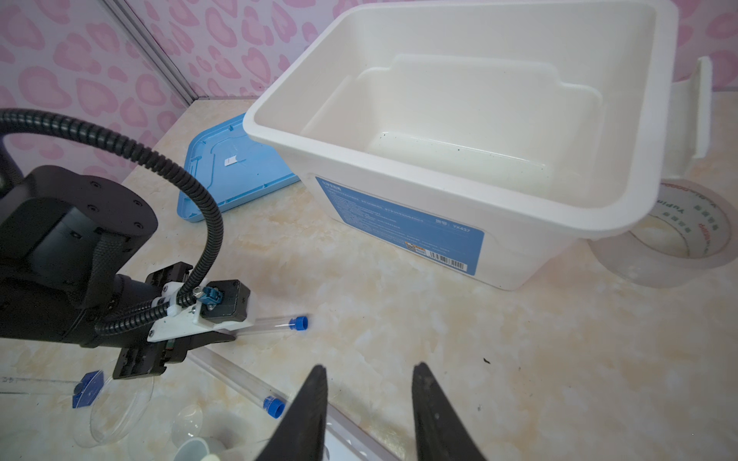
Query: Robot, how far are your fingertips from the tube at (242, 381)?
Result: 11.3 in
Query: Want to know: the tape roll or the white bin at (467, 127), nearer the gripper tips?
Result: the tape roll
